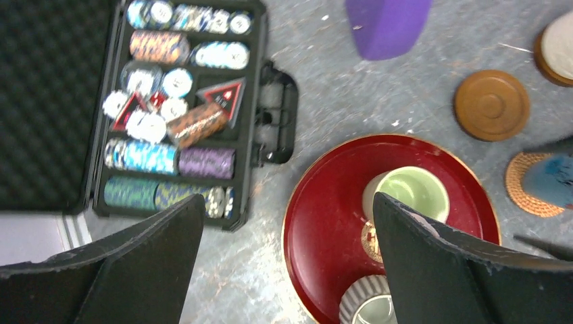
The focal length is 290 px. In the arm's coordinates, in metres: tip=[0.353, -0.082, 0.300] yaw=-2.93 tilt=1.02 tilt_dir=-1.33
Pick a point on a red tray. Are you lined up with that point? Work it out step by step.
Red tray: at (327, 259)
Where the gripper would land, going straight down: (298, 201)
Offset right in the image ≈ 0.041 m
Offset up in the image ≈ -0.084 m
Image right, in the arm's axes = (cos(yaw), sin(yaw)) = (cos(-2.93), sin(-2.93)) = (-0.978, -0.210)
Image up, in the arm's axes = (-sin(yaw), cos(yaw)) = (0.210, -0.978)
Move = offset right × image right + offset up × image up = 0.041 × (-0.978, -0.210) + (-0.084) × (0.210, -0.978) = (-0.058, 0.074) m
New position = tip + move = (0.353, -0.082) + (-0.058, 0.074) = (0.295, -0.008) m
Length of the move = √((-0.058)² + 0.074²) = 0.094 m
Lined up (within 0.02 m)? 0.094 ≥ 0.02, so no
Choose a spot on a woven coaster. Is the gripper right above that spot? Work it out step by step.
Woven coaster: at (530, 204)
Where the gripper would land, going straight down: (298, 201)
Offset right in the image ≈ 0.338 m
Offset up in the image ≈ -0.007 m
Image right, in the arm's axes = (cos(yaw), sin(yaw)) = (cos(-2.93), sin(-2.93)) = (-0.978, -0.210)
Image up, in the arm's axes = (-sin(yaw), cos(yaw)) = (0.210, -0.978)
Move = offset right × image right + offset up × image up = 0.338 × (-0.978, -0.210) + (-0.007) × (0.210, -0.978) = (-0.332, -0.064) m
New position = tip + move = (0.353, -0.082) + (-0.332, -0.064) = (0.021, -0.146) m
Length of the move = √((-0.332)² + (-0.064)²) = 0.338 m
Lined up (within 0.02 m)? 0.338 ≥ 0.02, so no
